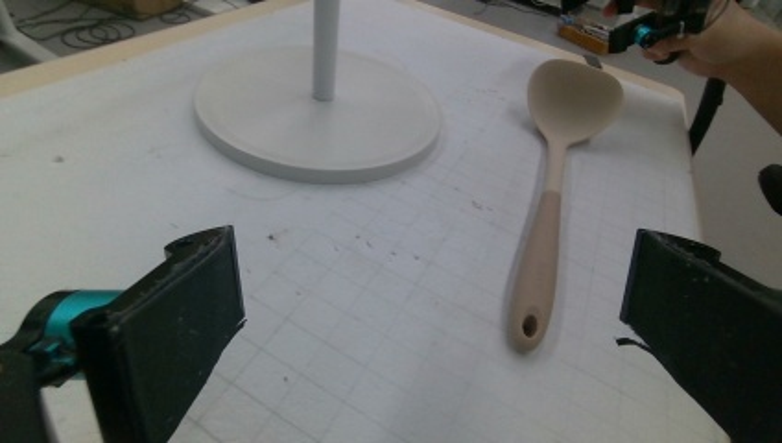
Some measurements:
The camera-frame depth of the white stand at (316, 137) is 0.305 m.
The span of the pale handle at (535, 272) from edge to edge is 0.022 m.
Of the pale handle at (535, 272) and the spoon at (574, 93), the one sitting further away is the spoon.
